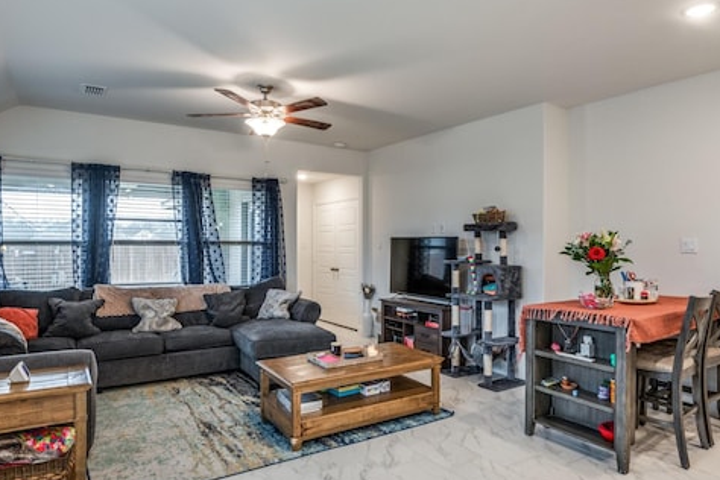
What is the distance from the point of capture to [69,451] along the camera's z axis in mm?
2549

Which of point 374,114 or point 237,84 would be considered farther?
point 374,114

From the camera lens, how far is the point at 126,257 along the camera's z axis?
5.66 m

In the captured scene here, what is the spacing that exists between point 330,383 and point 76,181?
3.82 m

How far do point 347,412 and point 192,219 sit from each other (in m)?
3.43

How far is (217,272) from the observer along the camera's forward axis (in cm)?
596

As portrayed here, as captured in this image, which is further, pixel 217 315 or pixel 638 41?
pixel 217 315

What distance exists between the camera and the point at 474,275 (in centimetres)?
485

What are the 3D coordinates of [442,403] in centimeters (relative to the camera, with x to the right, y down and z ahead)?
(68, 134, 398)

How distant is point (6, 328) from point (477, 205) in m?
4.13

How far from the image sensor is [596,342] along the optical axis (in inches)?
120

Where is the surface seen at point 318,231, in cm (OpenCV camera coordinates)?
(-70, -13, 865)

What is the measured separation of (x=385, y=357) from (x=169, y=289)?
2.73 m

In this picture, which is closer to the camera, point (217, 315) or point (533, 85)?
point (533, 85)

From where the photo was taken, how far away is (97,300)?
495 centimetres

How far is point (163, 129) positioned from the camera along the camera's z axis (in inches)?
231

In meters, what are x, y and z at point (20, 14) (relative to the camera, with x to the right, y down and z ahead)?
(-1.98, -1.32, 3.15)

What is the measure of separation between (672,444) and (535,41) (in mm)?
2795

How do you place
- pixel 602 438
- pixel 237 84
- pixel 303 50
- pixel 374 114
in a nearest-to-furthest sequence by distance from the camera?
1. pixel 602 438
2. pixel 303 50
3. pixel 237 84
4. pixel 374 114

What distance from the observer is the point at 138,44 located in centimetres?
353

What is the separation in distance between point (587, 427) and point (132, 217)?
4976mm

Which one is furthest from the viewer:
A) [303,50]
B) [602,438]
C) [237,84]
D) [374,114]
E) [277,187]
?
[277,187]

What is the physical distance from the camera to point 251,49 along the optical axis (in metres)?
3.55
